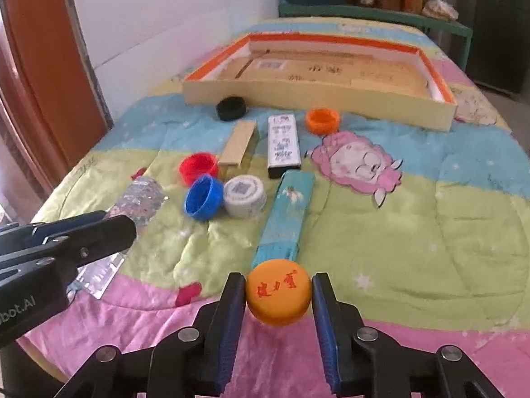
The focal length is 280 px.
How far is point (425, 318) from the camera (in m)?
0.127
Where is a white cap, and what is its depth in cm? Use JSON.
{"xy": [244, 195], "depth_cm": 18.2}
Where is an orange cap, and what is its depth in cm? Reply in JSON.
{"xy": [279, 285], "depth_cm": 11.5}
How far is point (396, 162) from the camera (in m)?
0.214
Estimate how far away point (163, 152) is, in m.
0.243
